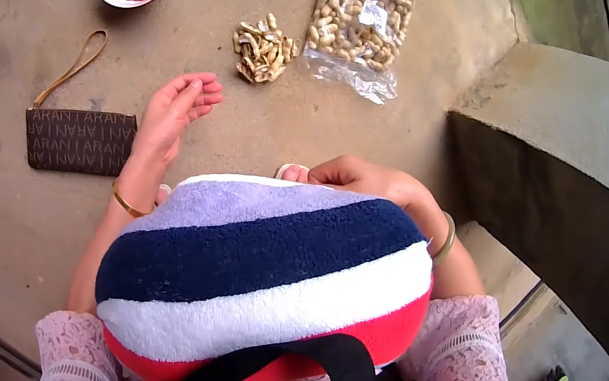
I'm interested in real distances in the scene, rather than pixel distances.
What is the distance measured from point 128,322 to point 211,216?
0.08m

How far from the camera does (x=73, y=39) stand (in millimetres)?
335

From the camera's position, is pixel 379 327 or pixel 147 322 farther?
pixel 379 327

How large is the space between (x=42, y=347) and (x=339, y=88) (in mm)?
552

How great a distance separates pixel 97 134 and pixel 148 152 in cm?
18.4

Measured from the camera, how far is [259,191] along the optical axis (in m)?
0.22

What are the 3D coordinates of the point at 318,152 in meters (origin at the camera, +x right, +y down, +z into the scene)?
(0.025, -0.067, 0.567)

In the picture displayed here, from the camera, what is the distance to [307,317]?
6.23 inches

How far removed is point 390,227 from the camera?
0.630 ft

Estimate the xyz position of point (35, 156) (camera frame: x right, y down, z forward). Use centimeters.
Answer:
(-42.1, -5.6, 36.0)

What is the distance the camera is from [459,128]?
0.61 metres

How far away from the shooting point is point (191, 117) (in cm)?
37.2

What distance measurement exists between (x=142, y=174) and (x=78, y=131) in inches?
7.95

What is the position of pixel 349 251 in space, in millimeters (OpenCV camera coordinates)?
(27, 34, 177)

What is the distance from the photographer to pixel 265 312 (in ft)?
0.51

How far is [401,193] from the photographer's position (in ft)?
1.00

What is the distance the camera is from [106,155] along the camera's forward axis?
0.41 metres

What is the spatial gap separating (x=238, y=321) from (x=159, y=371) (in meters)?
0.05

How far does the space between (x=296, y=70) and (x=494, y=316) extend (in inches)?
17.63
